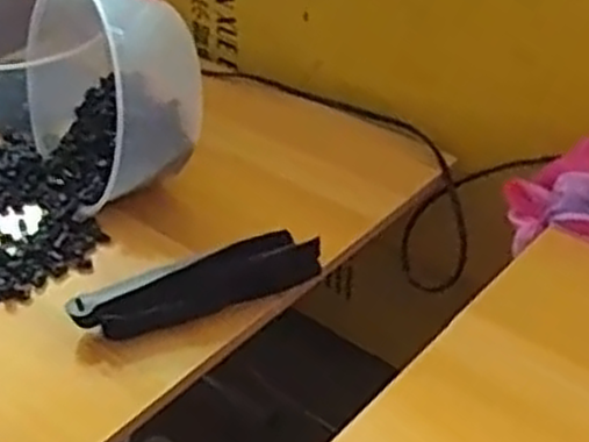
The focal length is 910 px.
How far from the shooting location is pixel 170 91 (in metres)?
0.911

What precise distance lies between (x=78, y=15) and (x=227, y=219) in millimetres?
276

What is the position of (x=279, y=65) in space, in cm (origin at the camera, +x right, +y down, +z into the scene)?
(-2.2, -19.9, 117.3)

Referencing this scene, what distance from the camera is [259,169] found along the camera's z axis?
936 mm

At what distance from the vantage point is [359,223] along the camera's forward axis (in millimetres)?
913

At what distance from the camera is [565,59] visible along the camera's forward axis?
102.9 cm

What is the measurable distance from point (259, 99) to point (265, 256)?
0.860 feet

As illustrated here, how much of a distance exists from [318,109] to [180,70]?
0.178 m

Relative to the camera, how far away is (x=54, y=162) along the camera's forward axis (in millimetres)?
974

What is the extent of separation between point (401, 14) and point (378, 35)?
3.7cm

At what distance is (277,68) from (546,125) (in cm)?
34.3

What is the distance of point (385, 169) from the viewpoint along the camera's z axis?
0.938 m

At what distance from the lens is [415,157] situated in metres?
0.958

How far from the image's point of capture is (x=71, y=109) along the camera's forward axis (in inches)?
39.61

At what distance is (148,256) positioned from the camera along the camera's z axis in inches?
35.13

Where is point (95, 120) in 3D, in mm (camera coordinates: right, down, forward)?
(-221, -111, 991)

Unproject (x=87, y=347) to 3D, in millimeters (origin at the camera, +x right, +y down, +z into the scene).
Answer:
(-184, 112, 786)
